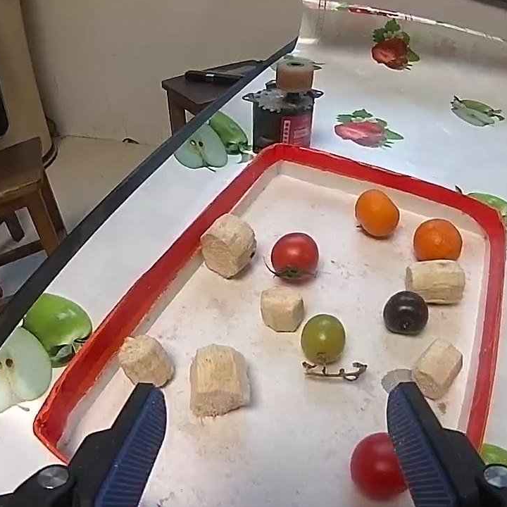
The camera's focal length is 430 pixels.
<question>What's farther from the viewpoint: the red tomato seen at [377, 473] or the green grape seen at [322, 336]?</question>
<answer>The green grape is the more distant one.</answer>
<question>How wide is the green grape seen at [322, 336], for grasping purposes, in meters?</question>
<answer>It's about 0.025 m across.</answer>
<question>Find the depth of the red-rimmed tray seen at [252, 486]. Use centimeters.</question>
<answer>I'd say 19.6 cm.</answer>
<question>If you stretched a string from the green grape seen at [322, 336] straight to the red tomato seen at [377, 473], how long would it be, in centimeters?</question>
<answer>It comes to 8.3 cm.</answer>
